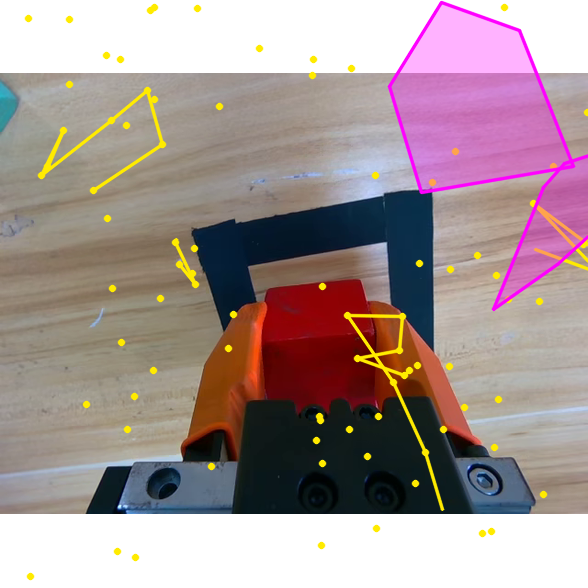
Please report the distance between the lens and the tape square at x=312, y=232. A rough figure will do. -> 16 cm.
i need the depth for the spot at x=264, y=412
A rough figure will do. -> 8 cm.
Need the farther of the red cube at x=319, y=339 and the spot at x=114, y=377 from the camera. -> The spot at x=114, y=377.
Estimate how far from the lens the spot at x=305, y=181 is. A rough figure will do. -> 15 cm.
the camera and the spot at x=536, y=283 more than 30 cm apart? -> No.
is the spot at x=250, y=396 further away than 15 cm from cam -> No.
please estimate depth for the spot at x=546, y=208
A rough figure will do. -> 15 cm.
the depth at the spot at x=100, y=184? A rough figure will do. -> 15 cm.
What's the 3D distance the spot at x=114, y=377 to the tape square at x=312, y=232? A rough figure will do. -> 13 cm.
